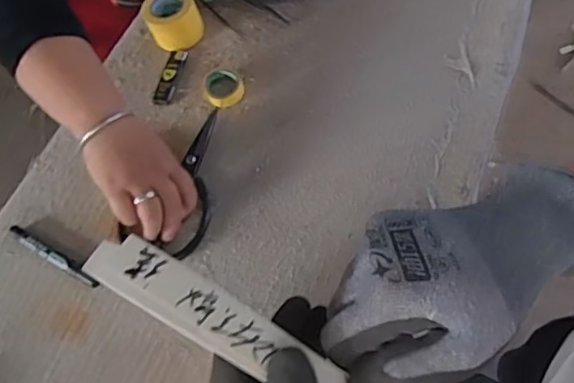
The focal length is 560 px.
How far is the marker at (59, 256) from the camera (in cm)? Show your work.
Edge pixels: (9, 227), (98, 283)
Physical span across the line of sight ≈ 11.5 cm
Span in pixels = √((98 − 9)² + (283 − 227)²) = 105 px
Depth = focal length × physical span ÷ span in pixels = 560 × 11.5 ÷ 105 = 61.3 cm
